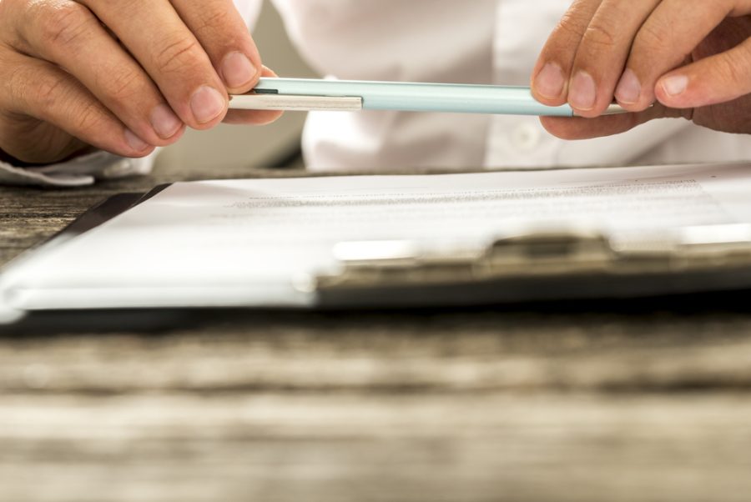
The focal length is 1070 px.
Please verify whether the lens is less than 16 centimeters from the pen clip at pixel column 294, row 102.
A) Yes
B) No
B)
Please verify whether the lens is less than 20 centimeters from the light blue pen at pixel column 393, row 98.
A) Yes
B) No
B)
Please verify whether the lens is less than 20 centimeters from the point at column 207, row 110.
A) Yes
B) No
B)
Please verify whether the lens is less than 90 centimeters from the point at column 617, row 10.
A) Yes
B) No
A)
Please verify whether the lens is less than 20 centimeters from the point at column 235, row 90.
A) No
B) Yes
A)
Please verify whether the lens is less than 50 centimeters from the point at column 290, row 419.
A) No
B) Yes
B)
